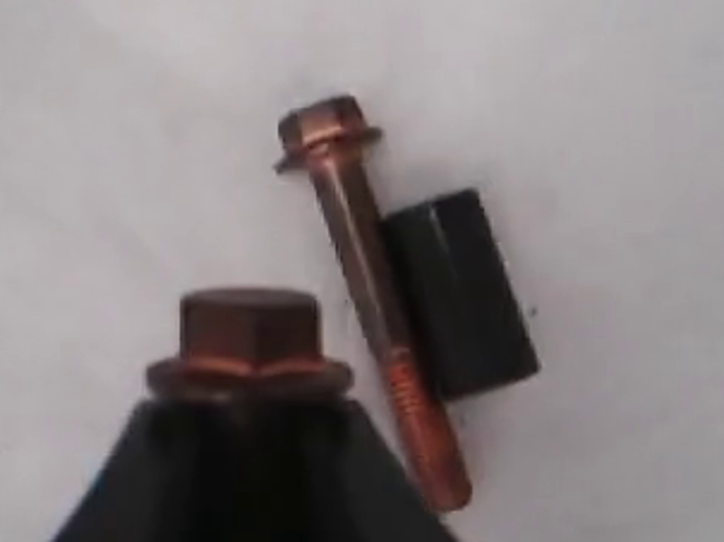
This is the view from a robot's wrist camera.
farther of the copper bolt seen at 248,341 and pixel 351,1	pixel 351,1
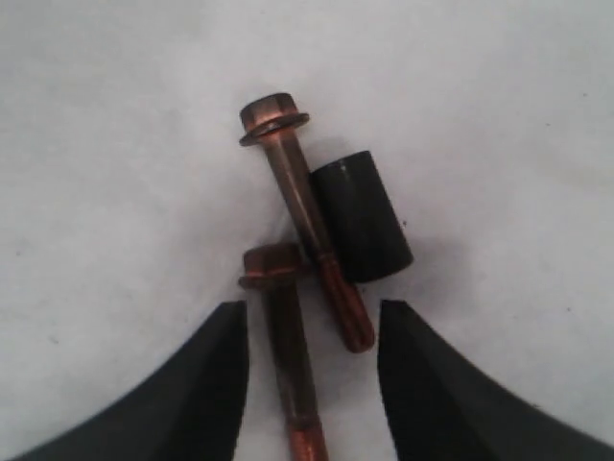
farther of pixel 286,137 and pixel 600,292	pixel 600,292
